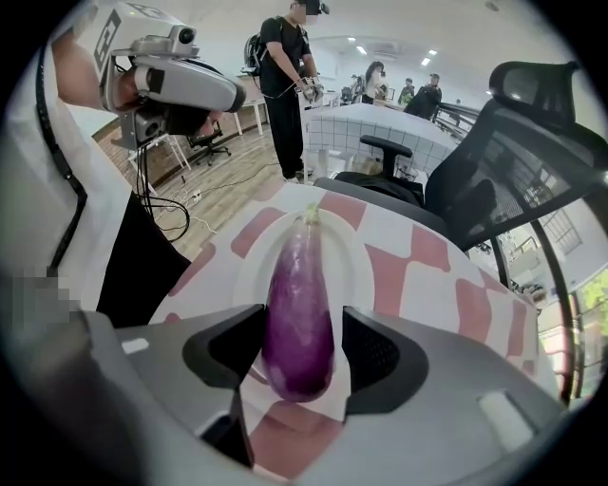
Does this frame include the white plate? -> Yes.
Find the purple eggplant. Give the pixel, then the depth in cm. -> (298, 305), 7.7 cm
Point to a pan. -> Not in frame.
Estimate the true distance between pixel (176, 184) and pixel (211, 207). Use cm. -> 129.2 cm.
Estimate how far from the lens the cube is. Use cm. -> No cube in this image.
